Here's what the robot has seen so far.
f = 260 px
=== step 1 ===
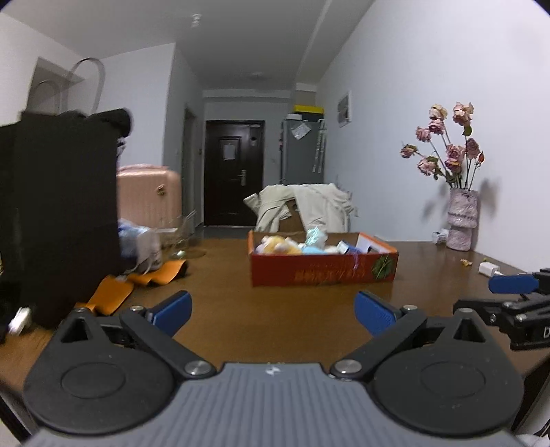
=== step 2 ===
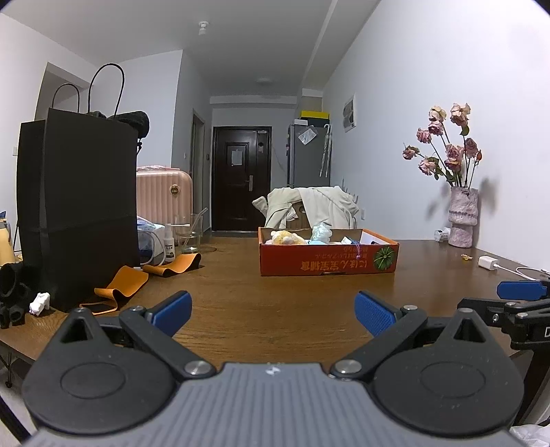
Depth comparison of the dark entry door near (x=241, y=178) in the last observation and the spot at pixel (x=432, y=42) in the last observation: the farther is the dark entry door near (x=241, y=178) in the last observation.
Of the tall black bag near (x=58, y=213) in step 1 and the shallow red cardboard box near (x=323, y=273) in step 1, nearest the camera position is the tall black bag.
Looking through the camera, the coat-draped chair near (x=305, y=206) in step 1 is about 1.4 metres away.
